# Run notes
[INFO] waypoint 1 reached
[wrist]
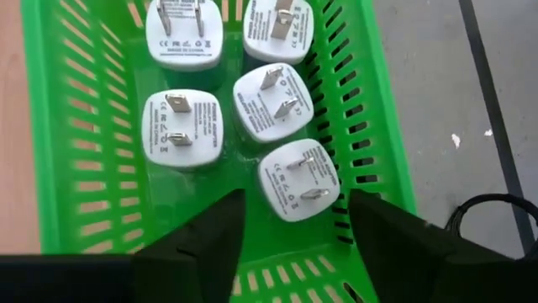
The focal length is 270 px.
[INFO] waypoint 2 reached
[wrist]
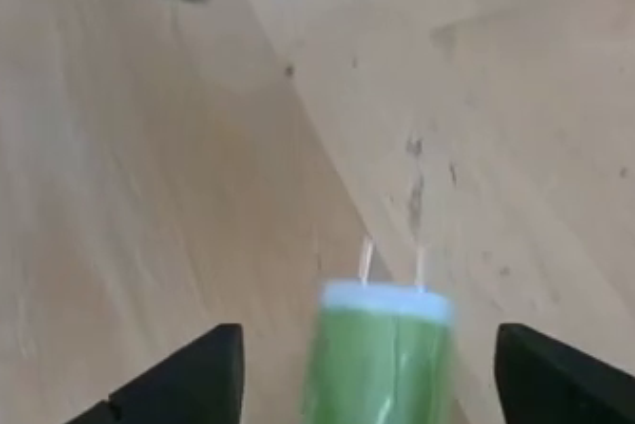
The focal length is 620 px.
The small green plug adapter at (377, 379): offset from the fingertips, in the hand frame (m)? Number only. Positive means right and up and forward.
(0.002, -0.007, 0.001)

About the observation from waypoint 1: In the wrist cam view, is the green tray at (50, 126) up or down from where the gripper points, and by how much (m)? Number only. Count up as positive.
0.035

